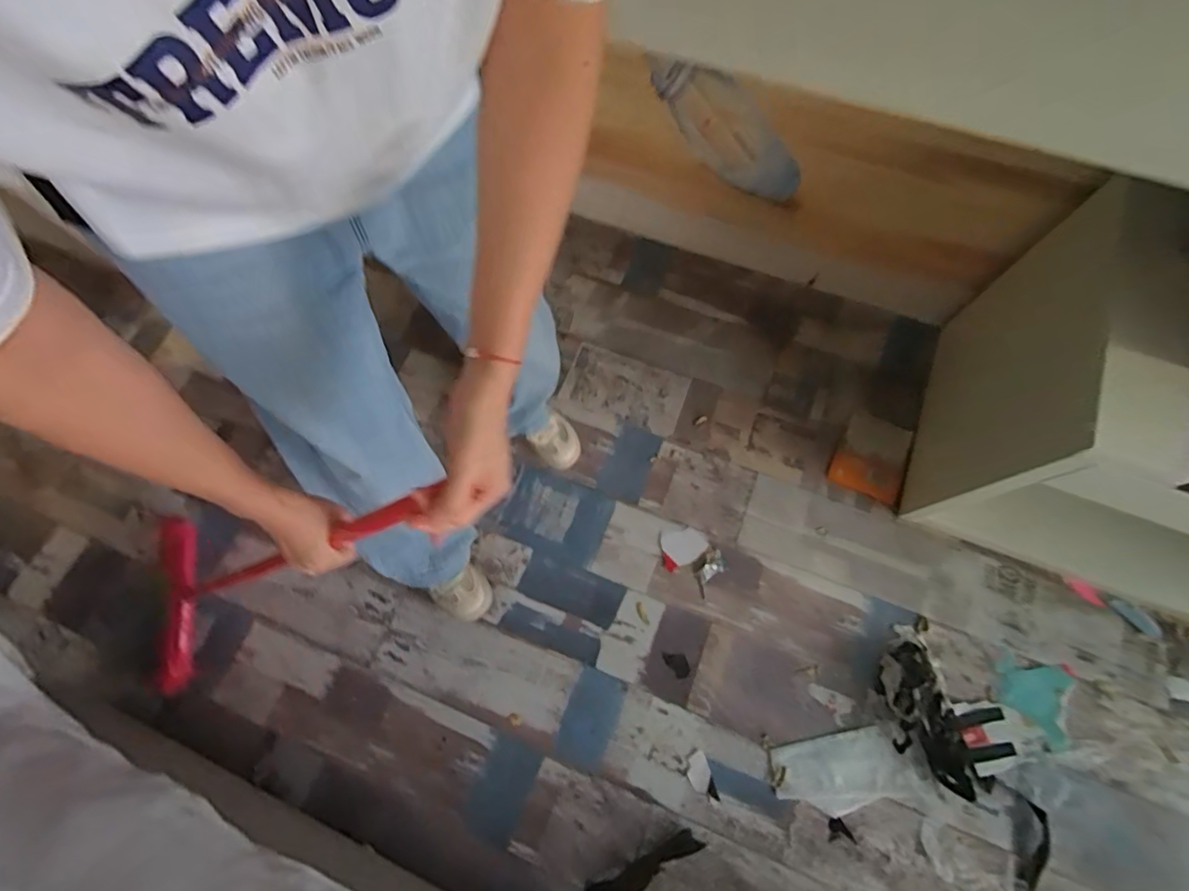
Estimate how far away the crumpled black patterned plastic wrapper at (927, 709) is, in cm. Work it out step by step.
Edges: (909, 624), (968, 801)
Real size ≈ 33.8 cm
Size in the image = √((968 − 909)² + (801 − 624)²) = 187 px
Focal length ≈ 530 px
Distance = focal length × real size ÷ size in the image = 530 × 33.8 ÷ 187 = 95.8 cm
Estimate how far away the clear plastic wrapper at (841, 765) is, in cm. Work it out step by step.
Edges: (772, 783), (918, 764)
Real size ≈ 26.6 cm
Size in the image = √((918 − 772)² + (783 − 764)²) = 147 px
Distance = focal length × real size ÷ size in the image = 530 × 26.6 ÷ 147 = 95.9 cm
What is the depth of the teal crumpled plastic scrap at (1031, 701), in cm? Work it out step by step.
Edges: (1051, 664), (1051, 750)
Real size ≈ 16.0 cm
Size in the image = 750 − 664 = 86 px
Distance = focal length × real size ÷ size in the image = 530 × 16.0 ÷ 86 = 98.6 cm
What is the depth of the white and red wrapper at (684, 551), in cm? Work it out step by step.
Edges: (658, 545), (710, 545)
Real size ≈ 11.2 cm
Size in the image = 710 − 658 = 52 px
Distance = focal length × real size ÷ size in the image = 530 × 11.2 ÷ 52 = 114.2 cm
